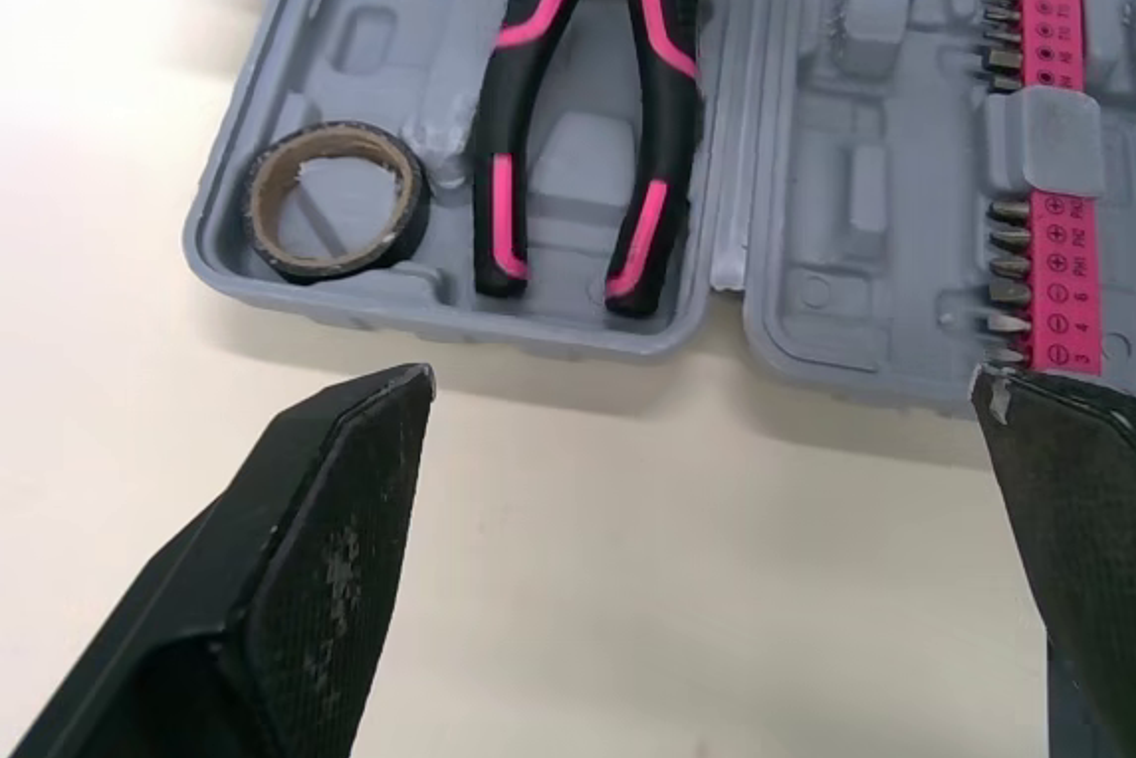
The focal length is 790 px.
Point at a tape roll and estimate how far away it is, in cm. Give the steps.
Pixel: (328, 260)
Endpoints: (243, 221), (425, 178)
Apparent span = sqrt((425 - 243)^2 + (221 - 178)^2) = 187 px
True span: about 4.2 cm
Depth = focal length * true span / apparent span = 790 * 4.2 / 187 = 17.7 cm
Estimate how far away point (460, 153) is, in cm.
18.6
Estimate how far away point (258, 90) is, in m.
0.188
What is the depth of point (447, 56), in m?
0.198
